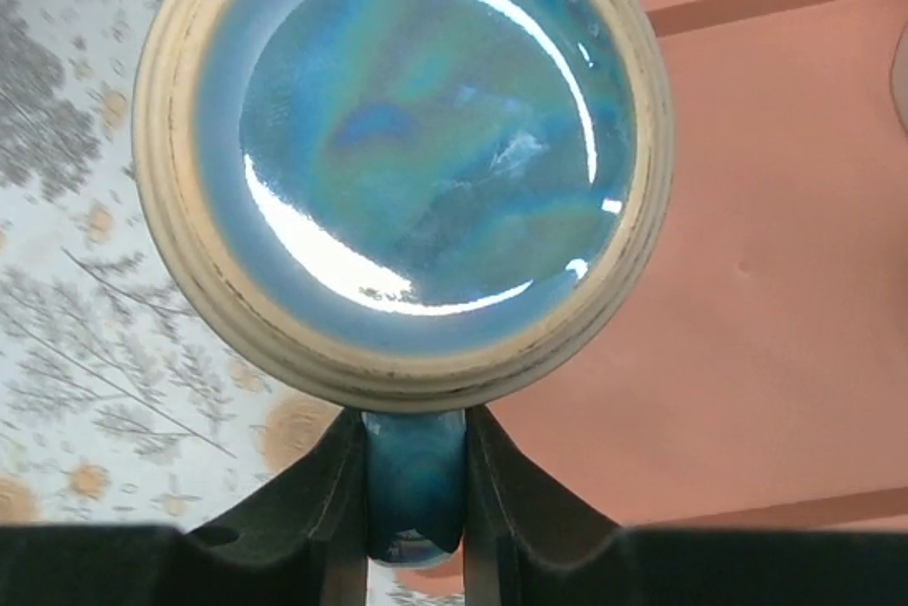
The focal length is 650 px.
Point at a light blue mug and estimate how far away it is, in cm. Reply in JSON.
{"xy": [404, 127], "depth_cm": 9.1}
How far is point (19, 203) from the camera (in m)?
0.335
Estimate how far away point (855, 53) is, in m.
0.272
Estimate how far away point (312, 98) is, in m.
0.090
